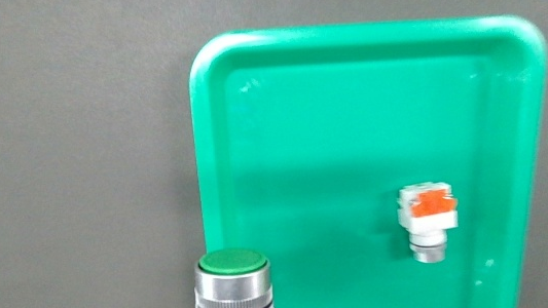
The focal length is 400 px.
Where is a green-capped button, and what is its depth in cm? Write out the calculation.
Pixel: (229, 261)
Endpoints: (199, 261), (266, 261)
Apparent size = 266 − 199 = 67 px
Actual size ≈ 2.5 cm
Depth = focal length × actual size ÷ apparent size = 400 × 2.5 ÷ 67 = 14.9 cm
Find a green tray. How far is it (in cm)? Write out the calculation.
Pixel: (318, 119)
Endpoints: (203, 222), (528, 205)
Apparent size = √((528 − 203)² + (222 − 205)²) = 325 px
Actual size ≈ 26.2 cm
Depth = focal length × actual size ÷ apparent size = 400 × 26.2 ÷ 325 = 32.2 cm
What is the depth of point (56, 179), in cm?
32.5
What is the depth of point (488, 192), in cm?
33.6
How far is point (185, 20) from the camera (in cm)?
29.8
